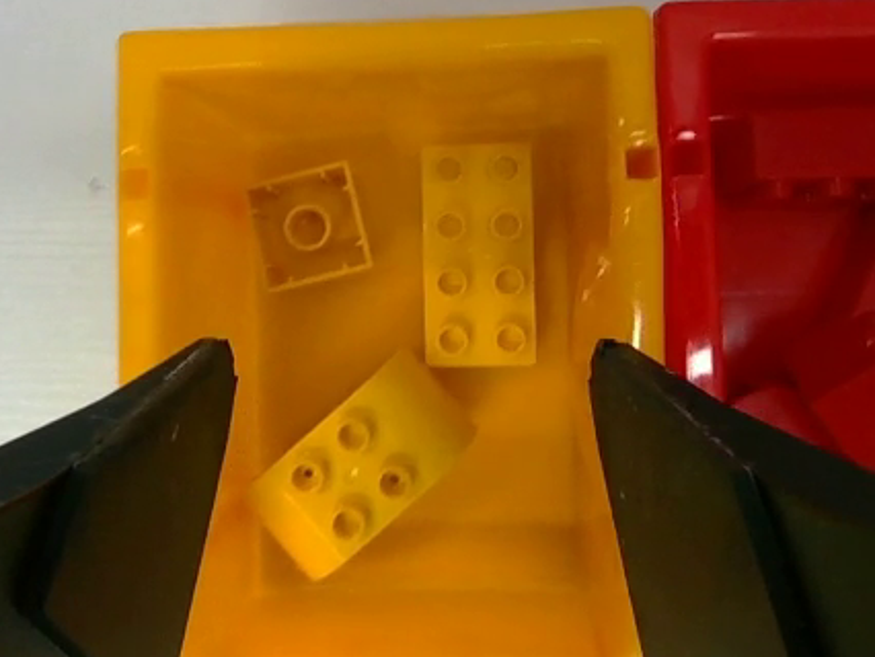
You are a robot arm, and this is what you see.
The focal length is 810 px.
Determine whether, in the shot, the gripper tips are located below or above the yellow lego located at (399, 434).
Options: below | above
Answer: above
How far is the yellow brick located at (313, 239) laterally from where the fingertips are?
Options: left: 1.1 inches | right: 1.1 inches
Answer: left: 1.1 inches
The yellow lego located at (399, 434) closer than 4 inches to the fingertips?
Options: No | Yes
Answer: Yes
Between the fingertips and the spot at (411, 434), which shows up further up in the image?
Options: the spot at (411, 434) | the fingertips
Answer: the fingertips
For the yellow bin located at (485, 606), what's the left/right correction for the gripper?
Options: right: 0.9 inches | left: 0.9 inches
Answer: right: 0.9 inches
